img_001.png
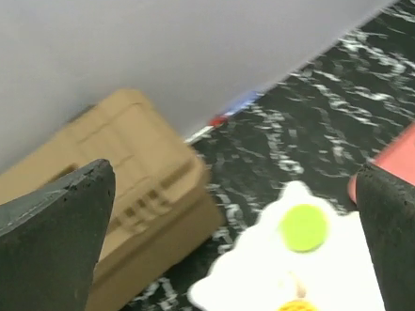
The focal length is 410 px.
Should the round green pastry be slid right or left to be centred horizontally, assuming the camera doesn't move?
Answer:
left
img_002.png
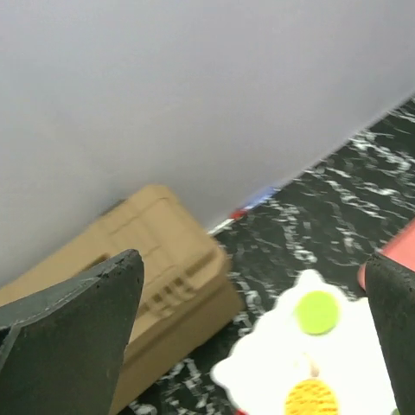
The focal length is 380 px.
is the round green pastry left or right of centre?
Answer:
right
